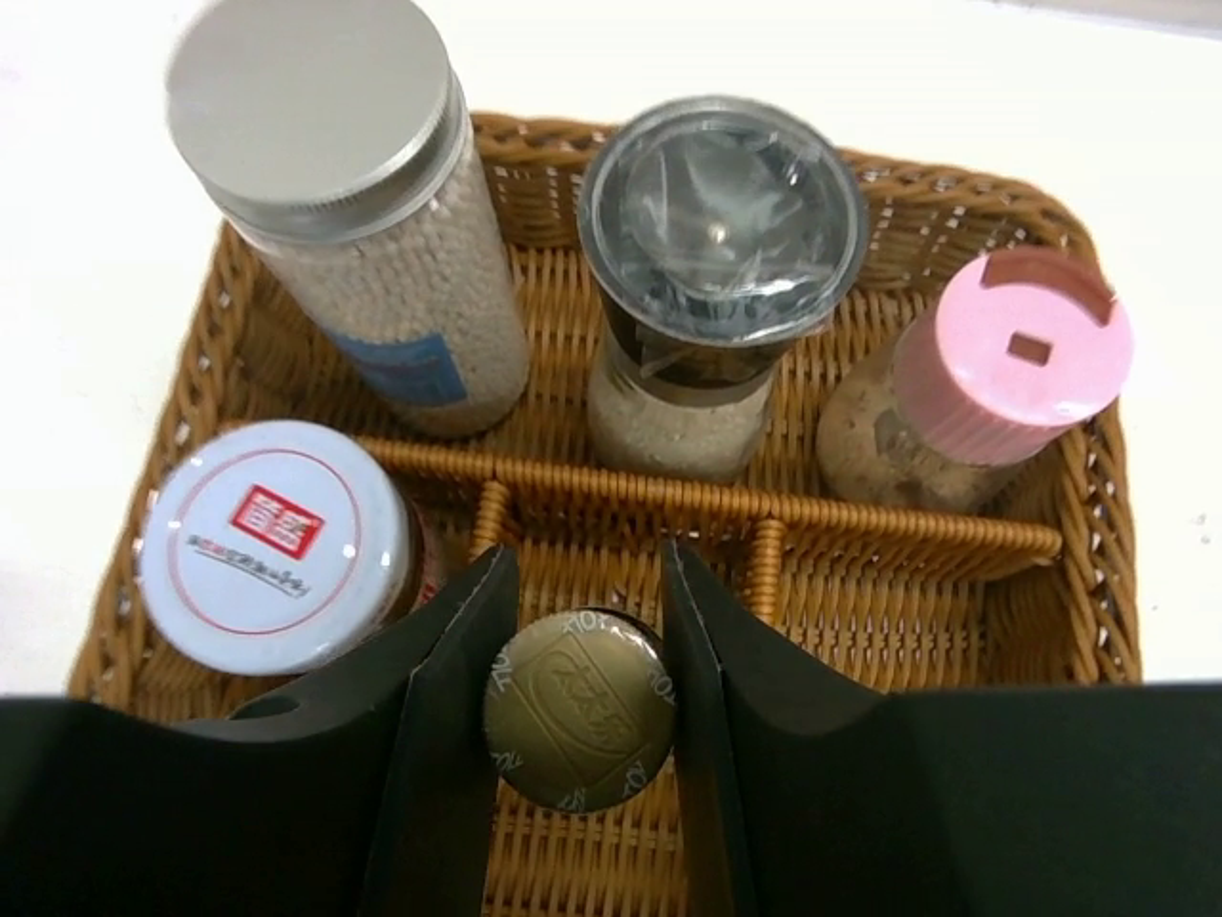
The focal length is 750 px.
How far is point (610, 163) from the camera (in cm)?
16.4
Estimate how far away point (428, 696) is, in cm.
8.3
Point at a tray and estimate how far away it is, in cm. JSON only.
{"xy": [909, 600], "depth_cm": 26.7}
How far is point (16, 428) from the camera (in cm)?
29.4
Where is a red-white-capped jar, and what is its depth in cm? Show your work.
Pixel: (281, 545)
Endpoints: (155, 622), (388, 478)
Apparent size = sqrt((388 - 155)**2 + (622 - 478)**2) = 274 px
Real size ~ 6.1 cm
Distance from the camera = focal length * real size / apparent size = 750 * 6.1 / 274 = 16.7 cm
